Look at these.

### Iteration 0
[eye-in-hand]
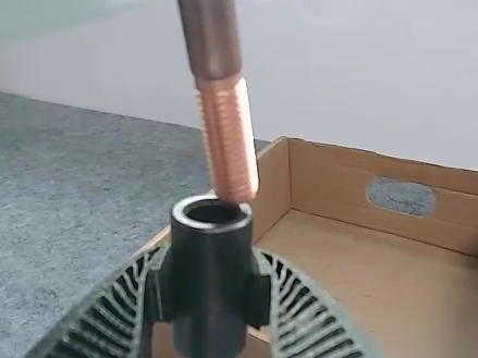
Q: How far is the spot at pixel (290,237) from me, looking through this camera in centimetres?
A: 36.1
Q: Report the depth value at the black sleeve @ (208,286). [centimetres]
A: 11.4
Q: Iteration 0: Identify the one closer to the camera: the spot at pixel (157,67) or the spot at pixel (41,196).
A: spot at pixel (41,196)

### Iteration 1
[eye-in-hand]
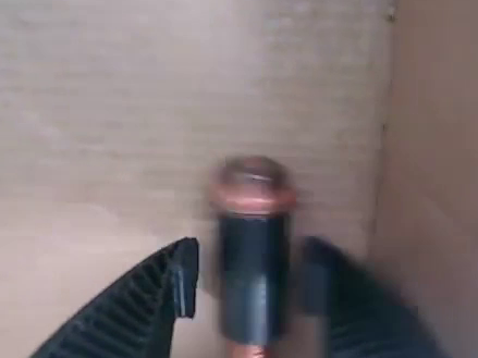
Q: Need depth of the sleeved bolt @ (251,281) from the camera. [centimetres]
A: 11.9
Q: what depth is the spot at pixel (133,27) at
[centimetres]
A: 11.7
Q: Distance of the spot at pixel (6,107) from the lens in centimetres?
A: 12.5
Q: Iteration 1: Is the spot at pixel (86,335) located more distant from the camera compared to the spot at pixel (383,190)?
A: No
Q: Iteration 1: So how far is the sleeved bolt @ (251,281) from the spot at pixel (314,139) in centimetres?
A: 3.8
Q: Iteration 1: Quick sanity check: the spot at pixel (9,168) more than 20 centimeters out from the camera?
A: No
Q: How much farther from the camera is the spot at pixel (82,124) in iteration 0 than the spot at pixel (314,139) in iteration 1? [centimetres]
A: 46.6
